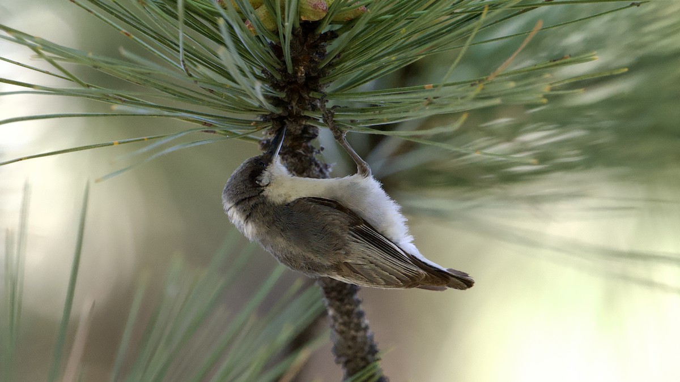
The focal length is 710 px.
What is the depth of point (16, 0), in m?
0.295
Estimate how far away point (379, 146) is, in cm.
28.6
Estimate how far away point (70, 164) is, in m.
0.345
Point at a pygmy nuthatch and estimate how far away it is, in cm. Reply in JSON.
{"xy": [330, 226], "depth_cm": 25.2}
